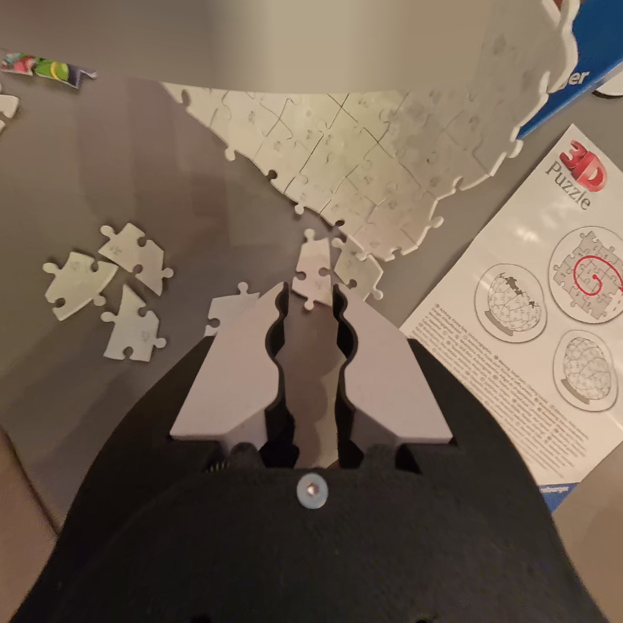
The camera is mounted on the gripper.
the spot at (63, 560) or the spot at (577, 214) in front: the spot at (63, 560)
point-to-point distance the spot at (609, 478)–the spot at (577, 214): 17.3 cm
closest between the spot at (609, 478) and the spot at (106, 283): the spot at (106, 283)
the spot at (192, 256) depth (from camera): 15.2 cm
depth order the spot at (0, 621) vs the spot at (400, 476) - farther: the spot at (0, 621)
